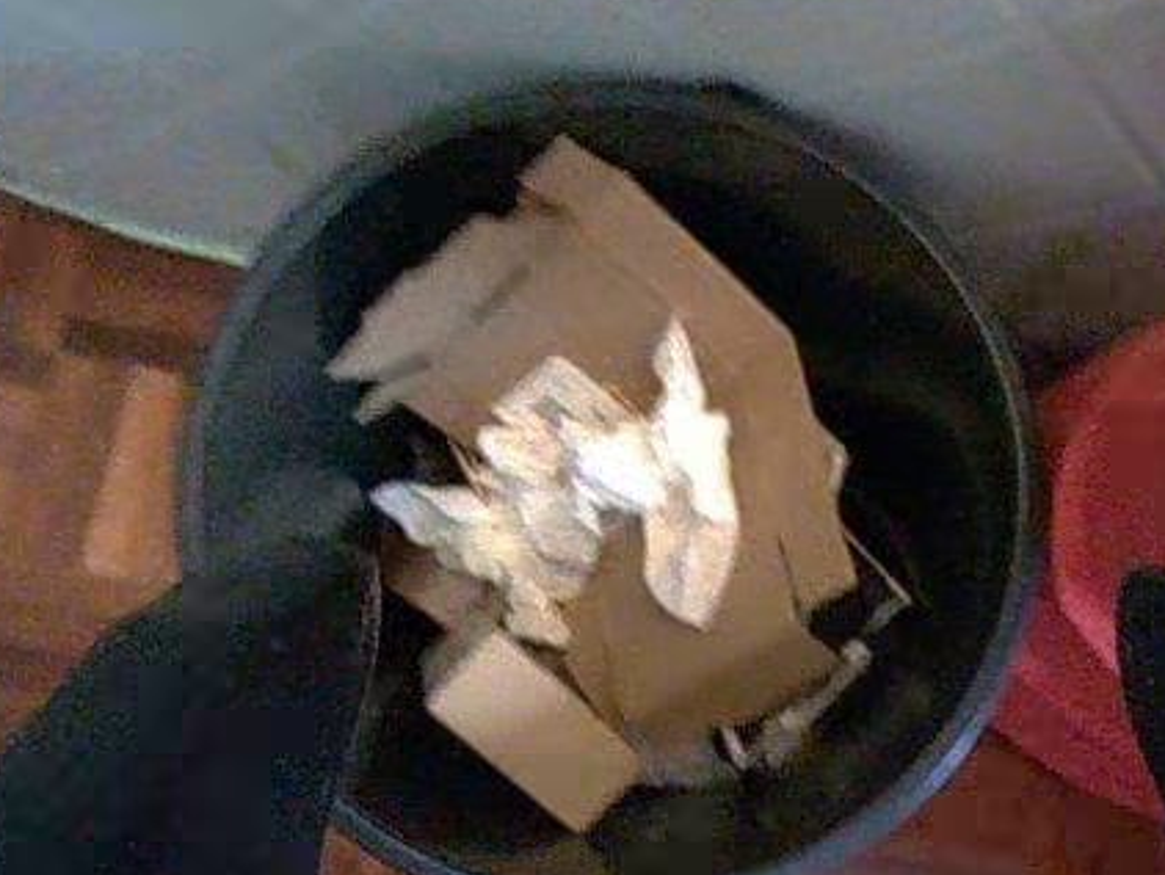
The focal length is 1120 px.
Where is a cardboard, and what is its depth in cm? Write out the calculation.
Pixel: (495, 696)
Opposite edges: (495, 762), (563, 682)
Size in the image = sqrt((563 - 495)**2 + (762 - 682)**2) = 105 px
True size ~ 3.9 cm
Distance from the camera = focal length * true size / size in the image = 1120 * 3.9 / 105 = 41.6 cm
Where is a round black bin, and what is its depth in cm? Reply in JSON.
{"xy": [280, 443], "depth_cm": 42.8}
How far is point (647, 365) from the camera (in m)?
0.46
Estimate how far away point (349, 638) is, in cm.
9.5
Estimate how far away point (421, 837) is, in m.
0.37
